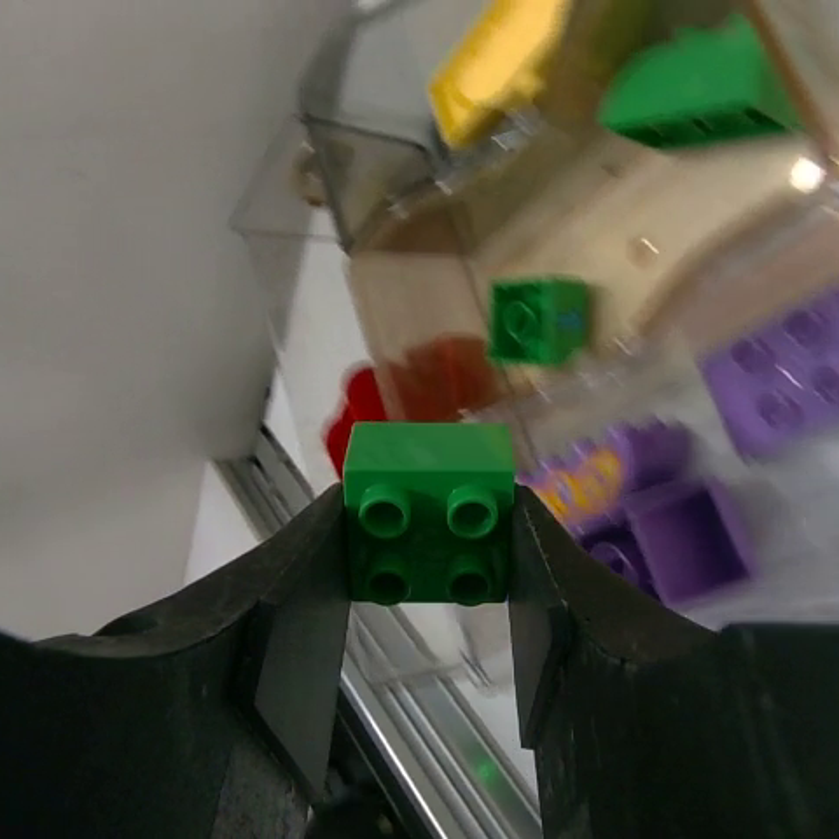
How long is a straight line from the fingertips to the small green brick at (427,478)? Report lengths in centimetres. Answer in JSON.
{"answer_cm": 2.7}
